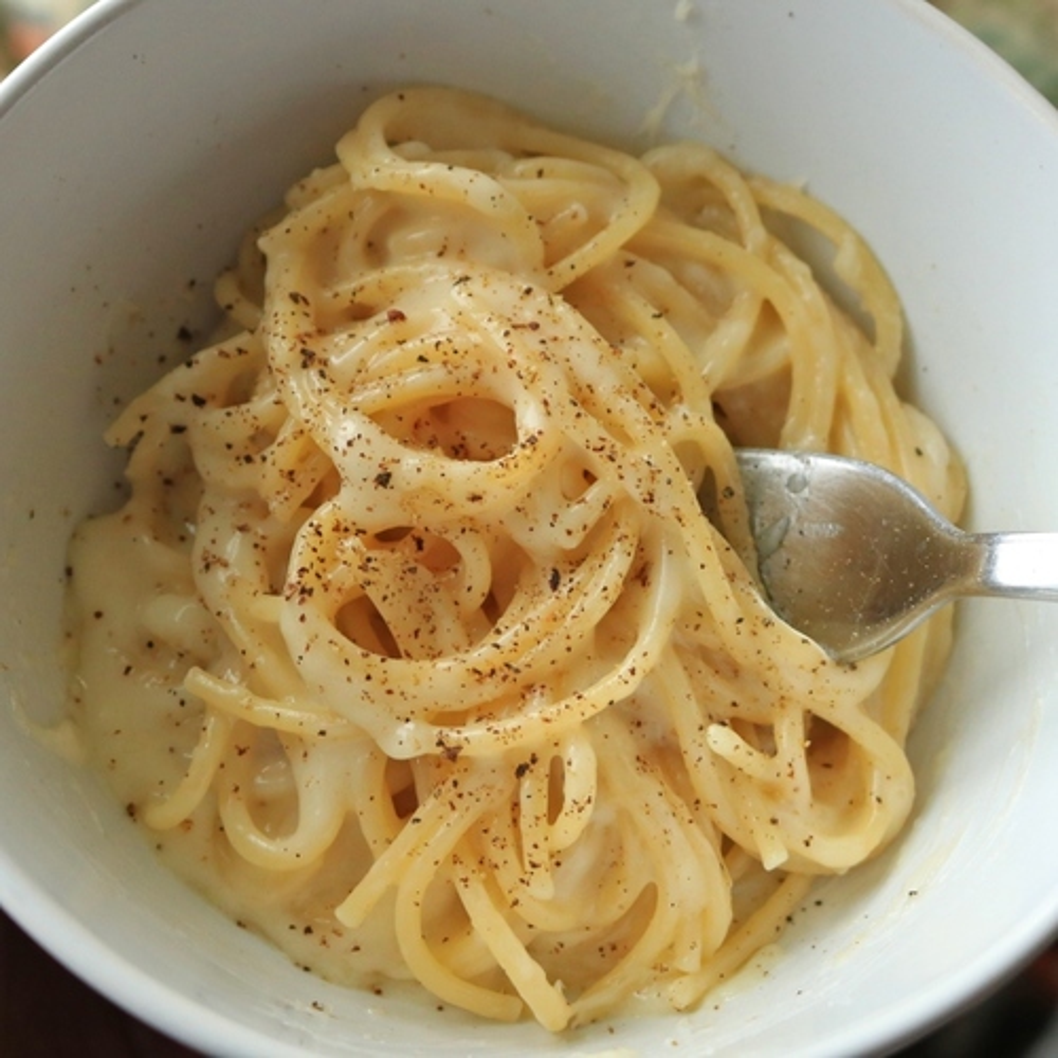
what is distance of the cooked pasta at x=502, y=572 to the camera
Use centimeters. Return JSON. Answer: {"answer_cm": 23.5}
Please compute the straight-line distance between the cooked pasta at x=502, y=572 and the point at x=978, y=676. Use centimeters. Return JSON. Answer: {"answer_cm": 5.9}
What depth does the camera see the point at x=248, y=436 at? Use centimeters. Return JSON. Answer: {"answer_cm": 23.5}
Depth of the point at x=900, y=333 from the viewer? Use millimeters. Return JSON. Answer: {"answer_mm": 242}
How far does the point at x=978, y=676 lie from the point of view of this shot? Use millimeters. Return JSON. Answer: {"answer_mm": 230}
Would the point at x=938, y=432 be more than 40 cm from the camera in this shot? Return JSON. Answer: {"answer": false}
